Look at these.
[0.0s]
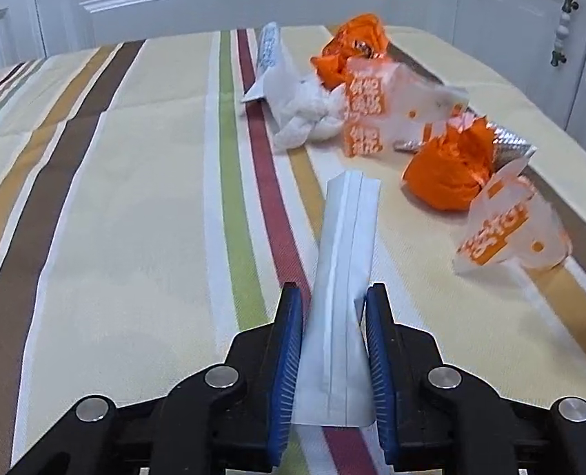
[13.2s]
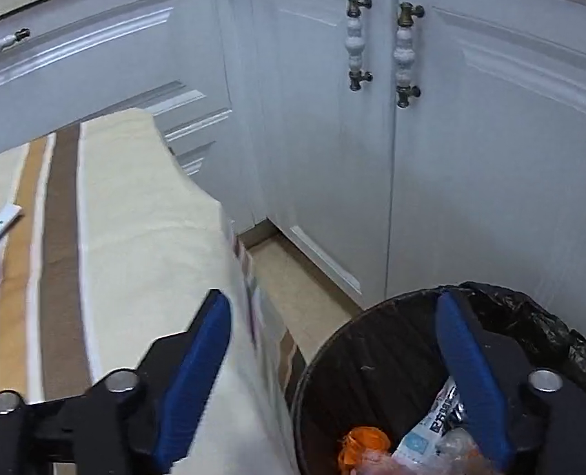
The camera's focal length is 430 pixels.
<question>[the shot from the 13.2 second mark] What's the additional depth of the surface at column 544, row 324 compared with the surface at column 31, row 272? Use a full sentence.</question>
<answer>The depth gap between the surface at column 31, row 272 and the farther surface at column 544, row 324 is 4.4 in.</answer>
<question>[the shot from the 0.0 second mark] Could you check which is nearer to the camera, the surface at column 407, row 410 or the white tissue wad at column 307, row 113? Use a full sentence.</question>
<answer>Of the surface at column 407, row 410 and the white tissue wad at column 307, row 113, the lower depth value goes to the surface at column 407, row 410.</answer>
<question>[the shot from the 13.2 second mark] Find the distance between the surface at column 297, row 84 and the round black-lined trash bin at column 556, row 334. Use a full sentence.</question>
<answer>The straight-line distance between the surface at column 297, row 84 and the round black-lined trash bin at column 556, row 334 is 20.0 in.</answer>
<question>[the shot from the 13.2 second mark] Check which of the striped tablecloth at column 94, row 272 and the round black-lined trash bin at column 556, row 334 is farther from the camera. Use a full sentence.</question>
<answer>Of the two, the striped tablecloth at column 94, row 272 and the round black-lined trash bin at column 556, row 334, the farther is the round black-lined trash bin.</answer>
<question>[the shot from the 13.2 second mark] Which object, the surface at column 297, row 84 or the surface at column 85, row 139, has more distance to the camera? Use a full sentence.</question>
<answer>Of the surface at column 297, row 84 and the surface at column 85, row 139, the more remote from the camera is the surface at column 297, row 84.</answer>
